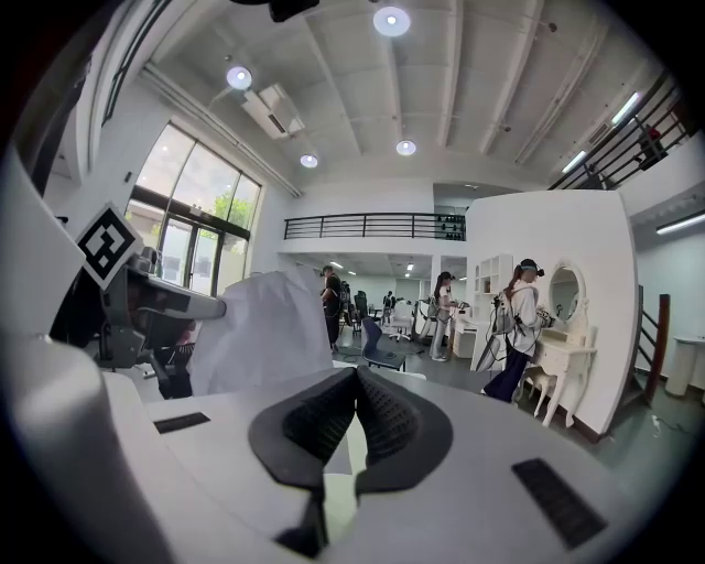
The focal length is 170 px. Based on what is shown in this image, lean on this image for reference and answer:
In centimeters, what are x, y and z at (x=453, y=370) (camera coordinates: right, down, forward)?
(154.9, 141.0, 231.7)

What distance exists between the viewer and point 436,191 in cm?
548.0

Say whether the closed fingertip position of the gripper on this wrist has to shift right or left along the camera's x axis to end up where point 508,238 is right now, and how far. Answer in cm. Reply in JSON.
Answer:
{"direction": "right", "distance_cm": 266.7}

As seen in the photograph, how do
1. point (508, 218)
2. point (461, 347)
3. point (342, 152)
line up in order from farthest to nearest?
point (342, 152) → point (461, 347) → point (508, 218)

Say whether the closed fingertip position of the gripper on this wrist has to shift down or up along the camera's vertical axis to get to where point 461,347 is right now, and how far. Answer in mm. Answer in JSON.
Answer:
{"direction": "down", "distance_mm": 1188}

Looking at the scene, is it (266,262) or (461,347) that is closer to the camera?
(461,347)

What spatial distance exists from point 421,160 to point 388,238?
324.2 cm

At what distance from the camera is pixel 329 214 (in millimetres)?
5531

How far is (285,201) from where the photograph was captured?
5.82 meters

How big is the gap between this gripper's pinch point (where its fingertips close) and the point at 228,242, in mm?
5742

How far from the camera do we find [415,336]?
152.97 inches

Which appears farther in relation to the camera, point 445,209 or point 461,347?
point 445,209

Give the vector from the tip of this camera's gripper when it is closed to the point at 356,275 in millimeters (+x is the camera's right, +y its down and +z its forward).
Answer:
(-45, -422, 7949)

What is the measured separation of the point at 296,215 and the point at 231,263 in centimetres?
292.1

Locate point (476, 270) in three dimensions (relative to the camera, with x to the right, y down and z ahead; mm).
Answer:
(2502, -278, 3090)

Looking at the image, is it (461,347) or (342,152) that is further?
(342,152)

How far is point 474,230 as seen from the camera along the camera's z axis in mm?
3737

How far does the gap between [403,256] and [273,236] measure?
4.60m

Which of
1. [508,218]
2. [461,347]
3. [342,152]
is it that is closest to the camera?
[508,218]

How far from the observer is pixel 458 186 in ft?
16.49

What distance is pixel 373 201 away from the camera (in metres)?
5.21

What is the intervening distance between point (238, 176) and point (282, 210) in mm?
1998

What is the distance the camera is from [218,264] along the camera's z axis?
392.1 centimetres

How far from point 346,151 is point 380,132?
1.40 meters

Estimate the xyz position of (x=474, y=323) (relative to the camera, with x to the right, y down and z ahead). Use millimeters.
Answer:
(1948, 663, 2430)

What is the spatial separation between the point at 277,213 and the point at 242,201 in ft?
4.31

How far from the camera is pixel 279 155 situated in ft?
15.88
